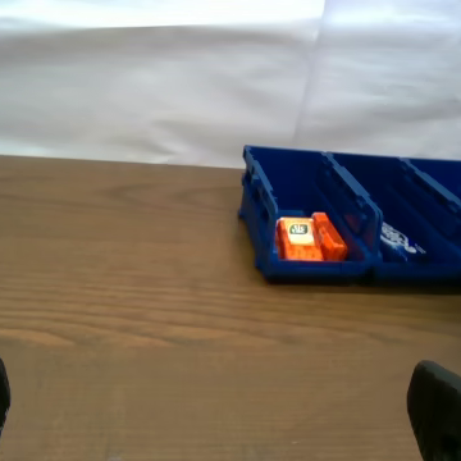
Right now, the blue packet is 15.2 in from the gripper tips.
